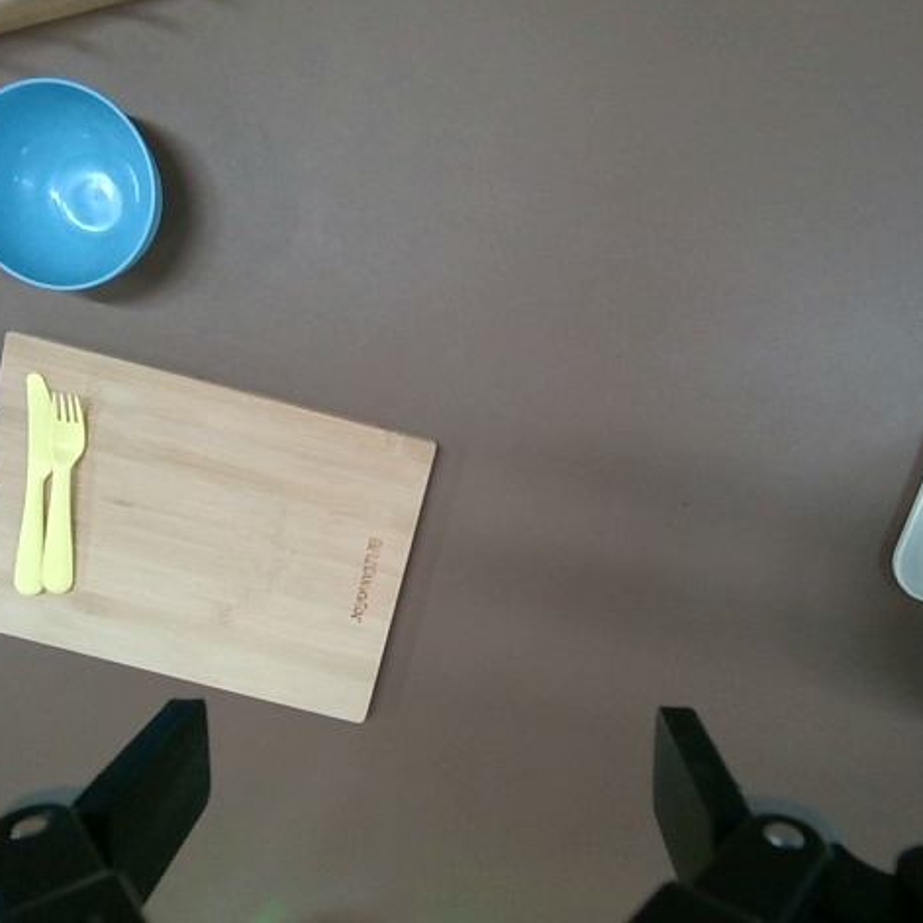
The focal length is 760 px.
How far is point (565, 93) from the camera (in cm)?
54.4
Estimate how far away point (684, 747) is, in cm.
13.3
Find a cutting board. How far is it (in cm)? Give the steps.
Location: (245, 522)
Edges: (150, 669), (222, 386)
Size in the image = sqrt((222 - 150)**2 + (669 - 386)**2) = 292 px
True size ~ 23.6 cm
Depth = focal length * true size / size in the image = 760 * 23.6 / 292 = 61.4 cm
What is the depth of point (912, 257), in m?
0.567
